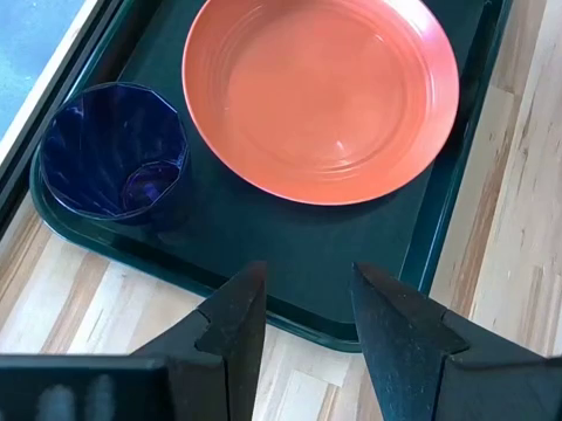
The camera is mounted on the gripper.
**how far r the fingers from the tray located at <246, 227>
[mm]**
233 mm

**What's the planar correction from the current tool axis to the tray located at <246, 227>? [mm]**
40 mm to the left, 72 mm down

